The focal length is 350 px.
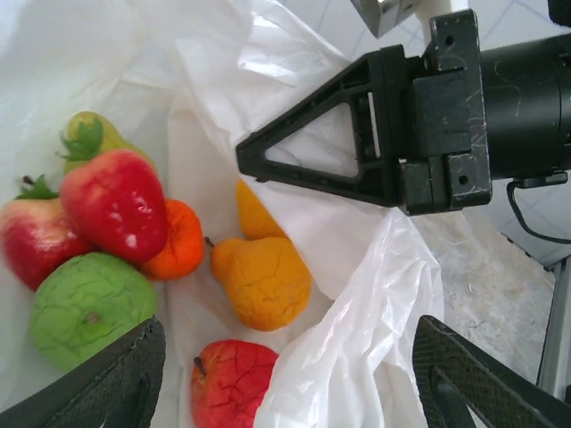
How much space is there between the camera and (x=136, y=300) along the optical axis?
203 millimetres

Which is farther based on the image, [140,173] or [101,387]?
[140,173]

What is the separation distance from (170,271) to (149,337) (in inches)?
6.64

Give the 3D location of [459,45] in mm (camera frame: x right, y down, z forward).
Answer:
(57, -56, 113)

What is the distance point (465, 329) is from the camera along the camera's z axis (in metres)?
0.35

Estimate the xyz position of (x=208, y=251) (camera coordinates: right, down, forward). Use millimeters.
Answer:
(-66, 32, 305)

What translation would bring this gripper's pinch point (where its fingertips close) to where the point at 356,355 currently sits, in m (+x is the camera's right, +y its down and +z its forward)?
(0.033, 0.033, 0.069)

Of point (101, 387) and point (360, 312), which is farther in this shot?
point (360, 312)

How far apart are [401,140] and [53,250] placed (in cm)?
21.0

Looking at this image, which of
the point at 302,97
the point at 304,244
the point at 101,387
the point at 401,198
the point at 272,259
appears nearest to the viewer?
the point at 101,387

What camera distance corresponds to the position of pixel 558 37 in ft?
0.44

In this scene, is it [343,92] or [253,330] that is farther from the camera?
[253,330]

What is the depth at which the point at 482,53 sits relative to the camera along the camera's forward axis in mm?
139

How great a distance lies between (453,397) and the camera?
80mm

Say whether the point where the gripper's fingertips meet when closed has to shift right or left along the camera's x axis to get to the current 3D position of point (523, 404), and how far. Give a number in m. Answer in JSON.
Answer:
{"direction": "right", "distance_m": 0.036}

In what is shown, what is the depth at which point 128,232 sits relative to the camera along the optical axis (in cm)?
21.3

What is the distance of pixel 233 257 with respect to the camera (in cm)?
26.4

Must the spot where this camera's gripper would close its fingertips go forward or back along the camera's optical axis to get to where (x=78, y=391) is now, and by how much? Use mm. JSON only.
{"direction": "back", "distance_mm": 36}

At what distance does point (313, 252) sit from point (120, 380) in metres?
0.15

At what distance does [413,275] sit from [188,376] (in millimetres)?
168

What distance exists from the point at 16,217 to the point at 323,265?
190 millimetres

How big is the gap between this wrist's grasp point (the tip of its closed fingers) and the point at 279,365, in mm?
71

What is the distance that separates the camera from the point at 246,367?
205mm

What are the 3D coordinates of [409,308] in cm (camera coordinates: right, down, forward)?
(6.2, 4.6, 17.2)

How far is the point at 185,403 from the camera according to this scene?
23.2 cm

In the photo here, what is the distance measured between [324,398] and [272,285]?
95 millimetres

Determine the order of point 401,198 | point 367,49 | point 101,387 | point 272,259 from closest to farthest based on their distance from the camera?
point 101,387 < point 401,198 < point 272,259 < point 367,49
